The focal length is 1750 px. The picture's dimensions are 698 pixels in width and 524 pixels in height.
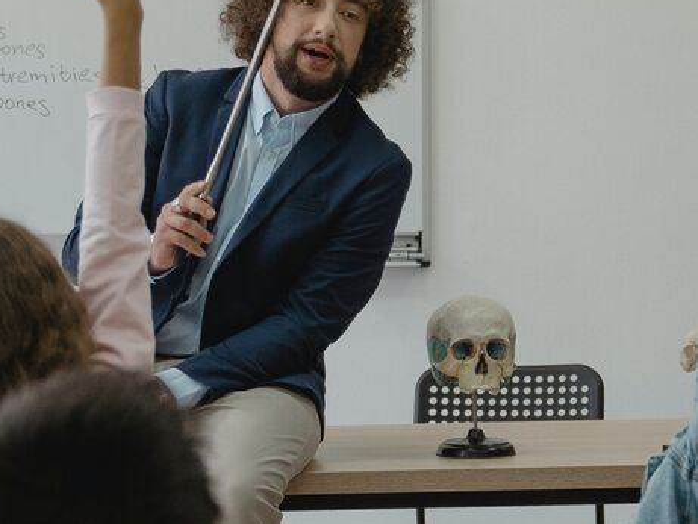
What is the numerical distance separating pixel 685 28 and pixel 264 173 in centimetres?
154

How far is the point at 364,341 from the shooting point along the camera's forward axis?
4.39 meters

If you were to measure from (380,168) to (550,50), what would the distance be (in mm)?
1244

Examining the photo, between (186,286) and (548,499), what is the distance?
77cm

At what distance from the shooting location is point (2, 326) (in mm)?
1583

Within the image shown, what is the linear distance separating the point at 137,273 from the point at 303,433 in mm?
1102

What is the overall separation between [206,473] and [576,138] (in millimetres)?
3388

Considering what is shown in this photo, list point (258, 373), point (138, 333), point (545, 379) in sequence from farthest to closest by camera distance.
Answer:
point (545, 379) → point (258, 373) → point (138, 333)

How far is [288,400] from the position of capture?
304 centimetres

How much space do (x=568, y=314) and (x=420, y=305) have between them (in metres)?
0.38

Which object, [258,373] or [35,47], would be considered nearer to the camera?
[258,373]

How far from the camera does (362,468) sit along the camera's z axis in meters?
2.97

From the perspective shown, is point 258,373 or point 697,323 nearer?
point 258,373

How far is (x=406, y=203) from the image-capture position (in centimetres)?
437

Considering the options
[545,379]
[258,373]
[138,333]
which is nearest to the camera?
[138,333]

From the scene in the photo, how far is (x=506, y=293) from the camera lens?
14.4 ft

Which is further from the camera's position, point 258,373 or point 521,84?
point 521,84

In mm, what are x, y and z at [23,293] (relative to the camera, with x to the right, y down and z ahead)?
(-301, 29, 1604)

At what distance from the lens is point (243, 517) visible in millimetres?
2844

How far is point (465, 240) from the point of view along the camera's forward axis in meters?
4.39

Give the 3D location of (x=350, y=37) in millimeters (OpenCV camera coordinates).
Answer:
(3, -438, 3392)

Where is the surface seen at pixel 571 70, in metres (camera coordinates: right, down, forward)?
(0.55, -0.48, 4.37)

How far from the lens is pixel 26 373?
5.24 ft
